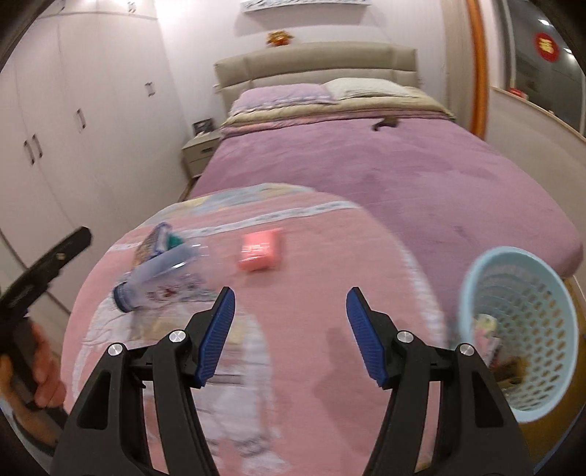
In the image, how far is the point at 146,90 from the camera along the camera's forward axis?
1.26 meters

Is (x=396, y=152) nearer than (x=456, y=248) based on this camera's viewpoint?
No

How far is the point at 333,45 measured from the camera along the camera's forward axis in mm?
1435

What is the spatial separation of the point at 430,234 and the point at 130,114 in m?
1.87

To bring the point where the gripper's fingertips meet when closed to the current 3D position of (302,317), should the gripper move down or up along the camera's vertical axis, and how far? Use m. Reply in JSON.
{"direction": "down", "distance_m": 0.043}

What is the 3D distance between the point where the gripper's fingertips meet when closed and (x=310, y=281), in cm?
11.4

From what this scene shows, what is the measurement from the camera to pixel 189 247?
0.24m

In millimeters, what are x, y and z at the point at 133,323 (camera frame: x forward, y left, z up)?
(232, 214, -115)

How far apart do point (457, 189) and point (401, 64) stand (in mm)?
1772

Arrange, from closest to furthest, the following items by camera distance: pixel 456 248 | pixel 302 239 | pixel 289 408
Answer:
pixel 289 408
pixel 302 239
pixel 456 248

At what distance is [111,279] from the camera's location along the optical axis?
0.968ft

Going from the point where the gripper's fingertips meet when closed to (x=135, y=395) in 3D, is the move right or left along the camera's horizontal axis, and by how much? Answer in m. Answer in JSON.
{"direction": "left", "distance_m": 0.059}

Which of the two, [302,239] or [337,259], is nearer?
[337,259]

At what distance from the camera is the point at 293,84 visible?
4.853ft

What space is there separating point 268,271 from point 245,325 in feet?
0.23

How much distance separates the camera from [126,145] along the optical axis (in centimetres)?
113.8

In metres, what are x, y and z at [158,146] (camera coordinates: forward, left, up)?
(1.533, 1.122, 0.766)

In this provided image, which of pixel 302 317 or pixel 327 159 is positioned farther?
pixel 327 159

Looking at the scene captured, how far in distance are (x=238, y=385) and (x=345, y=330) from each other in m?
0.12

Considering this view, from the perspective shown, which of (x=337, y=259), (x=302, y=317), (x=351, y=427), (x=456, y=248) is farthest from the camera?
(x=456, y=248)

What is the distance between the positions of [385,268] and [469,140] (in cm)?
138.2

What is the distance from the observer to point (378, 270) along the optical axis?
0.773ft

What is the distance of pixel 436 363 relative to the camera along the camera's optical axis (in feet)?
0.20

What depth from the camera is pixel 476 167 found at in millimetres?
730

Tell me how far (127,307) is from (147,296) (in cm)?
4.3

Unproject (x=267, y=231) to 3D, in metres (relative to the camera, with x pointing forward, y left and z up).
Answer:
(0.285, 0.032, 0.008)

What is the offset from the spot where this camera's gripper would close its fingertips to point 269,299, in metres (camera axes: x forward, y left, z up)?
(0.105, 0.026, -0.029)
